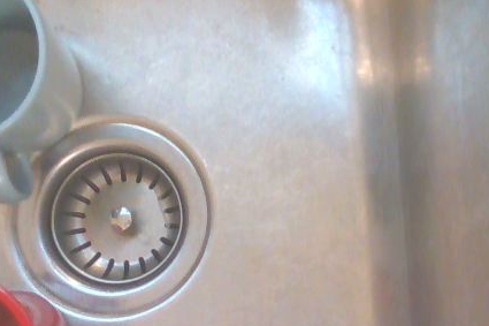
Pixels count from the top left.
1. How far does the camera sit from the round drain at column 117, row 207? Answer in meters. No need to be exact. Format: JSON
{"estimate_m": 0.39}
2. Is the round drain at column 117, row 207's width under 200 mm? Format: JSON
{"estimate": true}
